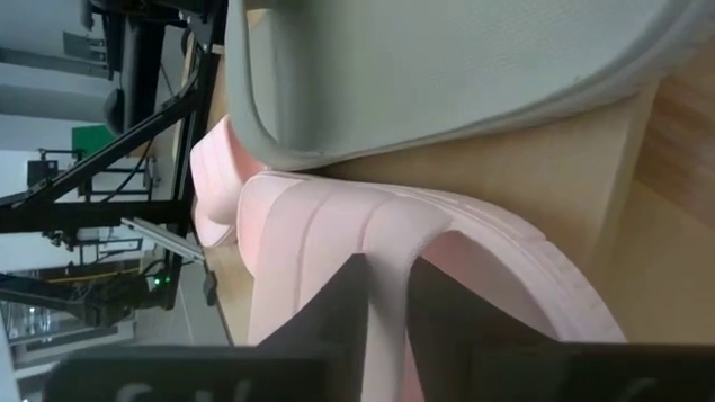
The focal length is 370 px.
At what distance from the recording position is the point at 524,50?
0.09m

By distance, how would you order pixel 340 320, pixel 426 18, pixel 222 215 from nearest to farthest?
pixel 340 320 < pixel 426 18 < pixel 222 215

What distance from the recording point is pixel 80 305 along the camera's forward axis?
681mm

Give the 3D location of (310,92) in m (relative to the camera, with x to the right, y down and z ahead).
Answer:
(-0.021, -0.048, 0.162)

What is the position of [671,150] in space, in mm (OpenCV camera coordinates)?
(109, -18, 127)

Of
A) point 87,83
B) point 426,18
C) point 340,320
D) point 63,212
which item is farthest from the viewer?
point 87,83

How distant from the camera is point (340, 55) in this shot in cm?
15.5

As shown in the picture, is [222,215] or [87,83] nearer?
[222,215]

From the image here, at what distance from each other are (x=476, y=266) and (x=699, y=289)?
83 millimetres

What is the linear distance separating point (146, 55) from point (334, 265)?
88.5cm

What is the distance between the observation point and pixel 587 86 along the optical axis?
8.3 centimetres

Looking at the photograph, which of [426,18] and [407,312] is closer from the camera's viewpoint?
[407,312]

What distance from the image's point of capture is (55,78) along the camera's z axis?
492.9 cm

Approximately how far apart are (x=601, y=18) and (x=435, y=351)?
0.264 feet

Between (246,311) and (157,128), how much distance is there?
306 mm

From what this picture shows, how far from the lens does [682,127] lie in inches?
4.92

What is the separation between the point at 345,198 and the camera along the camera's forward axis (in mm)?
123

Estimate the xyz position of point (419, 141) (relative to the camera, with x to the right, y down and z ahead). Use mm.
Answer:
(21, -21, 127)

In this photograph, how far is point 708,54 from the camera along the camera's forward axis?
0.395 ft

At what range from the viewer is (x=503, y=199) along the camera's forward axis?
0.13m

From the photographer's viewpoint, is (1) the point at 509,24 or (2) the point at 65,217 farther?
(2) the point at 65,217

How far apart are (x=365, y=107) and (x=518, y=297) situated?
0.09 metres

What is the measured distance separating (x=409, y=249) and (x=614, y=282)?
9.5cm
